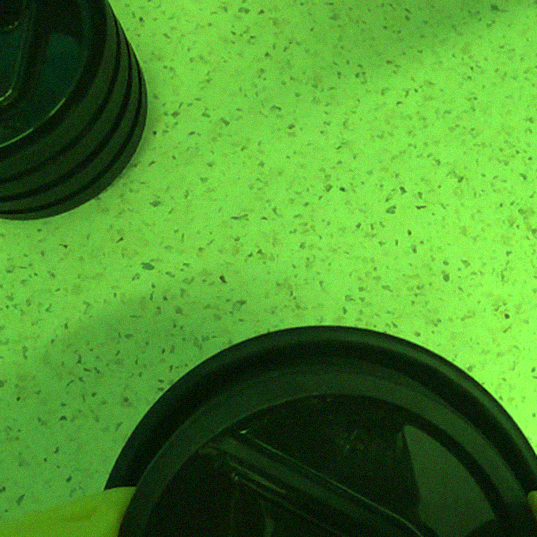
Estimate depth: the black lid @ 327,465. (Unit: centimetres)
9 cm

